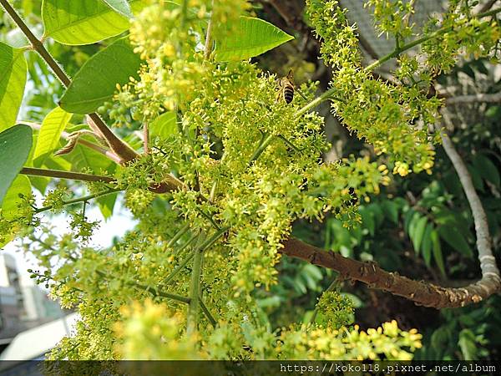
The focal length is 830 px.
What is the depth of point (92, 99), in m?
0.365
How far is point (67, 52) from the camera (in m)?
0.817
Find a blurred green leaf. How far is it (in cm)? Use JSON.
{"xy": [437, 251], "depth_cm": 66.9}
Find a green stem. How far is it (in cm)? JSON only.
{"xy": [194, 290], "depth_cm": 32.4}
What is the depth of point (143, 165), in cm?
37.0
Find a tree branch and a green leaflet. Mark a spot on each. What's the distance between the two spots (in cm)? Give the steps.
Tree branch: at (391, 278), depth ≈ 42.7 cm
Green leaflet: at (101, 78), depth ≈ 36.7 cm
Difference across the image ≈ 16.7 cm
Depth difference = 42.7 - 36.7 = 6.0 cm
Total distance = sqrt(difference across the image^2 + depth difference^2) = sqrt(16.7^2 + 6.0^2) = 17.7 cm
